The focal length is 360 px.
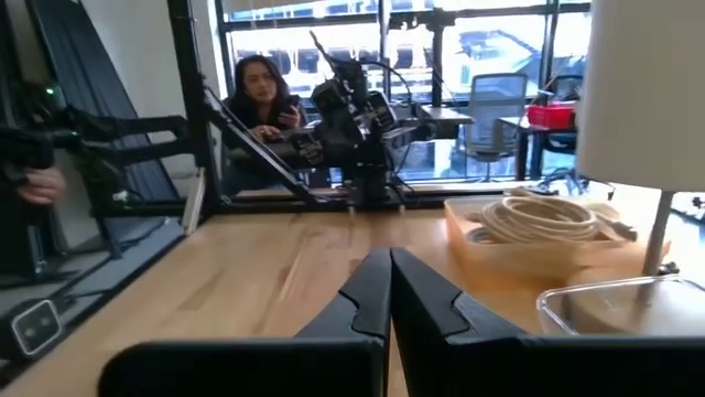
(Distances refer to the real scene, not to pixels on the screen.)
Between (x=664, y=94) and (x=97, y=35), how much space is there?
3488mm

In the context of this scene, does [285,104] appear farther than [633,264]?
Yes

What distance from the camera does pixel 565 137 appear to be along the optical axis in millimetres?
2303

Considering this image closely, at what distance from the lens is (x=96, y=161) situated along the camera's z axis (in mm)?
750

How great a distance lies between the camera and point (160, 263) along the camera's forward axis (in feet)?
1.902

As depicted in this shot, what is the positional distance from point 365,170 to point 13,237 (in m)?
2.726

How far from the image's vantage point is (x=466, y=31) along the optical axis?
3.605m

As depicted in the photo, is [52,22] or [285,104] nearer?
[285,104]

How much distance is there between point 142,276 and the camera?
1.764ft

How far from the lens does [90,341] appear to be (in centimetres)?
39.9

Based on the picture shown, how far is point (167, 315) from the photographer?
0.438 meters

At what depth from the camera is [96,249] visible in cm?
275.7

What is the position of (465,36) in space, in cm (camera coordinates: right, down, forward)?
(108.4, -165.1, 361.8)

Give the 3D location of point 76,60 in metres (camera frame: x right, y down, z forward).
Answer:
(-1.960, -0.960, 2.440)

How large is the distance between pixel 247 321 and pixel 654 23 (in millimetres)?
475

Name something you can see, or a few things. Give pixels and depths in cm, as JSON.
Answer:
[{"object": "person", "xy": [264, 94], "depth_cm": 166.9}]

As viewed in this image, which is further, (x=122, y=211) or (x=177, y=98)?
(x=177, y=98)

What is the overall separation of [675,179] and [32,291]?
3040 mm
